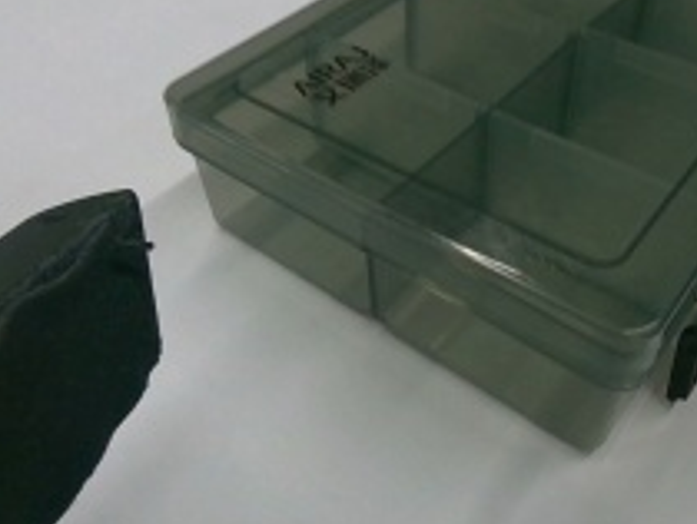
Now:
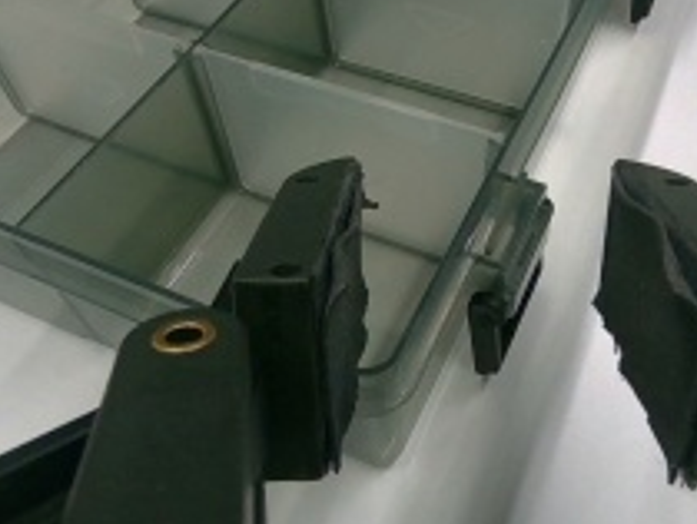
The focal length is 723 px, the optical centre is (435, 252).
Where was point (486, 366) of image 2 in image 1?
[677, 390]
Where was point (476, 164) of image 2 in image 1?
out of view
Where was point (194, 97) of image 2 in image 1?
[480, 147]
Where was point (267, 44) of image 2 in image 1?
[527, 118]
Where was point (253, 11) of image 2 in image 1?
[527, 91]
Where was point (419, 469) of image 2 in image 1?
[612, 462]
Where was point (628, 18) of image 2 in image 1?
out of view
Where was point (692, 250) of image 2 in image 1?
on the gripper
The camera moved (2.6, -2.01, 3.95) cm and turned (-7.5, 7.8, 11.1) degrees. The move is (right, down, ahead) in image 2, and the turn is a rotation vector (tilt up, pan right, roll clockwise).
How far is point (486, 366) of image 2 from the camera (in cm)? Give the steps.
Match in image 1: (677, 390)
Lens distortion: small
With the camera's turn undone = (677, 390) rotated by (7.5, -7.8, -11.1) degrees = (582, 254)
Disparity in y = 254 - 366 = -112 px
Pixels from centre = 254 - 252 = 2 px
Depth = (focal length * move down - pixels from centre * move ahead) / disparity = (723 * (-2.01) - 2 * 3.95) / (-112) = (-1453.23 - 7.9) / (-112) = -1461.13 / (-112) = 13.0 cm
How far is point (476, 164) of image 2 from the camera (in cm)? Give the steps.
Match in image 1: out of view, so can't triangulate
Depth ≈ 12.7 cm
